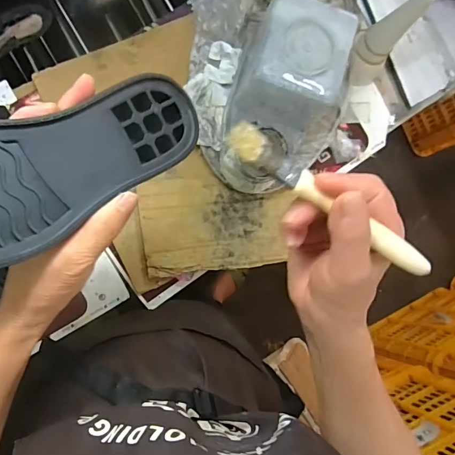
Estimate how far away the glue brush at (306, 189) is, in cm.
25.7
